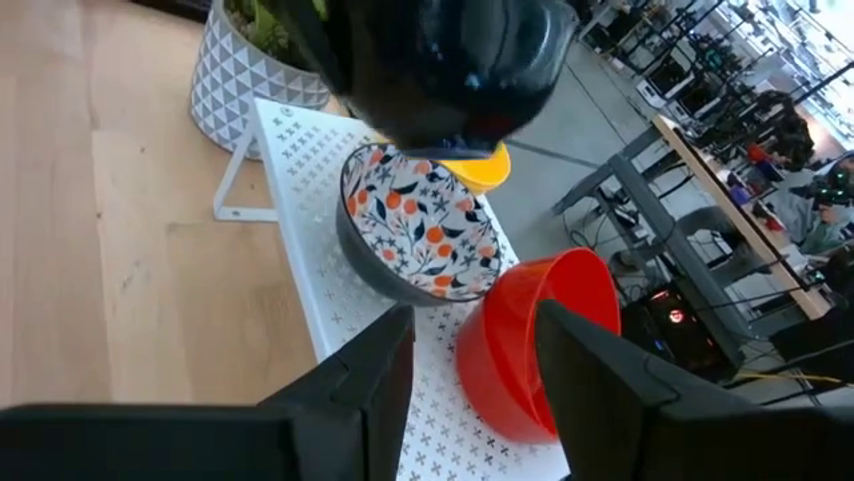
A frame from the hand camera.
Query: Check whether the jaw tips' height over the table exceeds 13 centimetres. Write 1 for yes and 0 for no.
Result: 1
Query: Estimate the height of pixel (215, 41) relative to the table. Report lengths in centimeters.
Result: 9.8
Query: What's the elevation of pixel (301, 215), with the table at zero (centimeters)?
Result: 13.4
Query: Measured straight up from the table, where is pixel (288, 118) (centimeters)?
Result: 13.4
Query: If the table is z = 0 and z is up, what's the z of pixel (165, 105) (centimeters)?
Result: 0.0
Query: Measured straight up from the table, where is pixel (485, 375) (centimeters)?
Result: 16.5
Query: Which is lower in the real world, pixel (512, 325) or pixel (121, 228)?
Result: pixel (121, 228)
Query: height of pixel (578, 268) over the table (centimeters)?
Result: 21.0
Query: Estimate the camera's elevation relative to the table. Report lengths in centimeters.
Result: 35.1
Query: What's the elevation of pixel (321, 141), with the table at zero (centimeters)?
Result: 13.3
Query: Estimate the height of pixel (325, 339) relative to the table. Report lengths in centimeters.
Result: 13.3
